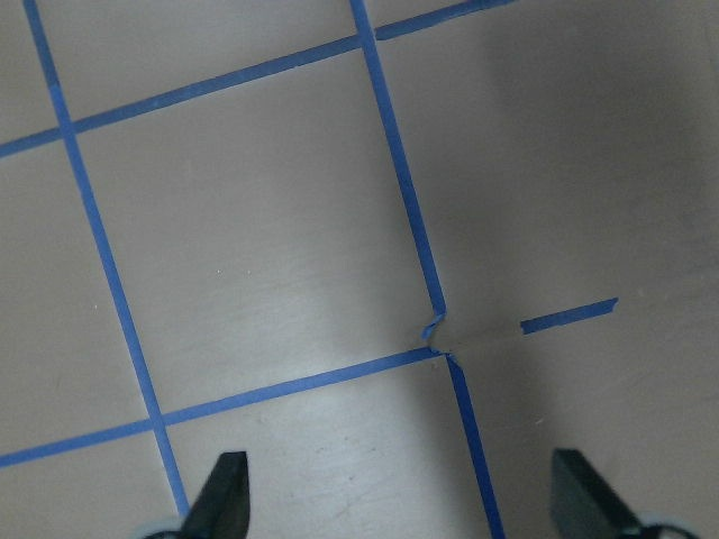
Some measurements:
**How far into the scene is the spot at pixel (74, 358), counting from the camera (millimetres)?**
418 millimetres

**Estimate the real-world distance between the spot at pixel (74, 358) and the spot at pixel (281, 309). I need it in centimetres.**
17.4 centimetres

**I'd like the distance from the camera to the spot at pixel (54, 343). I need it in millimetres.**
418 millimetres

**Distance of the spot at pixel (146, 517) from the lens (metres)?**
0.426 metres

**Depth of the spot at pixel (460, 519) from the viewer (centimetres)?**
41.2 centimetres

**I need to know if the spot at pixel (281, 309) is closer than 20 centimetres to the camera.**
No

